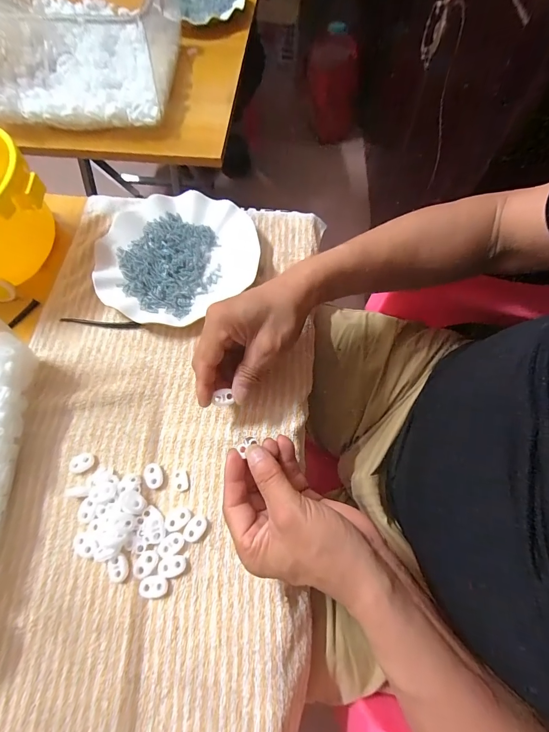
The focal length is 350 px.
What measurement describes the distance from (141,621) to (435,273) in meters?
0.42

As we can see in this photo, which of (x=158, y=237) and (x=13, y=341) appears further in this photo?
(x=158, y=237)

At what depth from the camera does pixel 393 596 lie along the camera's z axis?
22.8cm

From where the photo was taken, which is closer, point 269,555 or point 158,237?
point 269,555

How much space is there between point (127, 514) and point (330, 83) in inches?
50.05

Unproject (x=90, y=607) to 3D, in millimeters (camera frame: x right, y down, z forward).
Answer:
(-150, 198, 284)

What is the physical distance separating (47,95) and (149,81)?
0.15 m

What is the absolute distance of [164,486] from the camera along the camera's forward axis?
31.7 centimetres

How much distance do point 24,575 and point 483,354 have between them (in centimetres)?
49.1

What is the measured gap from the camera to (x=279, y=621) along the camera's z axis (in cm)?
27.9

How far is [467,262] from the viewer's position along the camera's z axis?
1.183ft

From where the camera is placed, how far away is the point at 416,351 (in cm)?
40.6

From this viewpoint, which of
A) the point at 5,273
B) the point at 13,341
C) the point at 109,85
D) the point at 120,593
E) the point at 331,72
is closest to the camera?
the point at 120,593

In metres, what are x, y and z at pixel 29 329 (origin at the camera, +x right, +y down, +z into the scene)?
(-0.275, -0.041, 0.390)

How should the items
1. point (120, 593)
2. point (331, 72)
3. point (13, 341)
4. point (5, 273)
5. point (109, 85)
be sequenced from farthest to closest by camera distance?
point (331, 72)
point (109, 85)
point (5, 273)
point (13, 341)
point (120, 593)

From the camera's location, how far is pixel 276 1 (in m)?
1.10

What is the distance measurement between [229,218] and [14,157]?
0.22 metres

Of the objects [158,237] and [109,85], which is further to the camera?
[109,85]

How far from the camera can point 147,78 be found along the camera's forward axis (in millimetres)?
517

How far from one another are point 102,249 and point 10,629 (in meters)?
0.36

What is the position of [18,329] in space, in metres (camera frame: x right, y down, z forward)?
(-0.285, -0.040, 0.387)

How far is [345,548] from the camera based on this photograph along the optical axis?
230 millimetres

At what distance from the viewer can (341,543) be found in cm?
23.1
